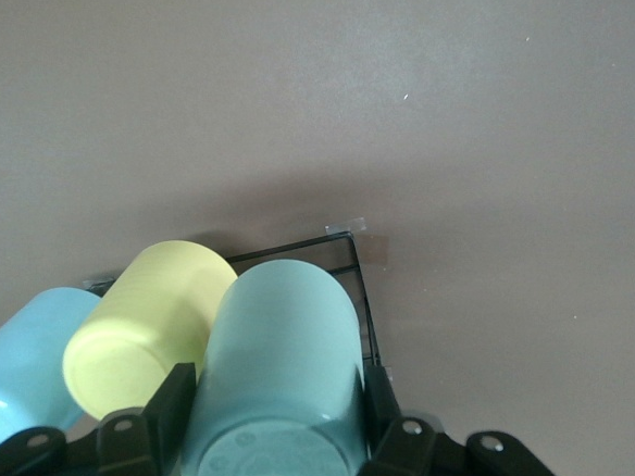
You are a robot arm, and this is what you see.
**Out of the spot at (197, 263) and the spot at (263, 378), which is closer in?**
the spot at (263, 378)

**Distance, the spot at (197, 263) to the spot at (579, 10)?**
0.300 m

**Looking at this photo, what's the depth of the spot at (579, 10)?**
0.282 m

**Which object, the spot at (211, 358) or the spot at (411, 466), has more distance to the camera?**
the spot at (211, 358)

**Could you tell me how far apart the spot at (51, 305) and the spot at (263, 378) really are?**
0.190 m

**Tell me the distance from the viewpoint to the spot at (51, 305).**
0.252 m

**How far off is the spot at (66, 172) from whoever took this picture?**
0.325 m

